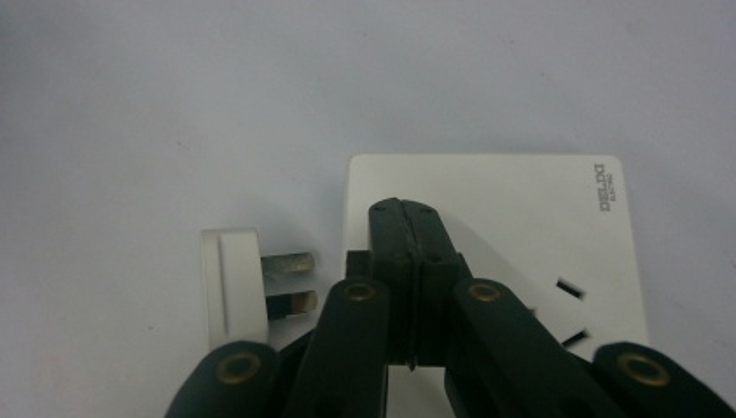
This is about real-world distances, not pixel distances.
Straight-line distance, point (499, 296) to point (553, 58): 12 cm.
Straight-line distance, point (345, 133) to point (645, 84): 12 cm.
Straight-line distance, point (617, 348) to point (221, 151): 14 cm.
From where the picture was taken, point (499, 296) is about 7 cm away.
